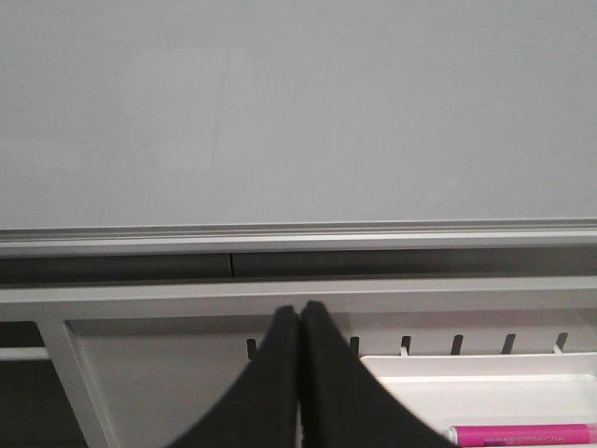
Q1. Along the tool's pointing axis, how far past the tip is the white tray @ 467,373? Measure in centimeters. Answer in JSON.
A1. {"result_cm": 20.4}

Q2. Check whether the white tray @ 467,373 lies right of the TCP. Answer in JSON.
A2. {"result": true}

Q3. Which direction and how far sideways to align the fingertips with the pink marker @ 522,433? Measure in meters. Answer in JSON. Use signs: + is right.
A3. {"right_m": 0.159}

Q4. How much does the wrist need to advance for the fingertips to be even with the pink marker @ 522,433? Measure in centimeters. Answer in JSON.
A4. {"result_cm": 15.1}

